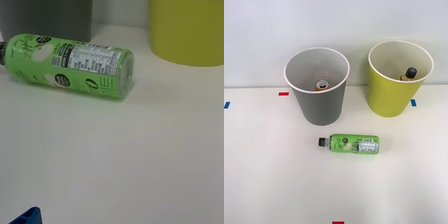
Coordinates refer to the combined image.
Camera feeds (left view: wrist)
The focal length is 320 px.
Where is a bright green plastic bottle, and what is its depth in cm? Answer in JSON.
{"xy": [64, 65], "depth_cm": 39.3}
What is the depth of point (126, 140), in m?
0.35
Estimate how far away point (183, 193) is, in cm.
28.5
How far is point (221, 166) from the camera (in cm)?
32.0
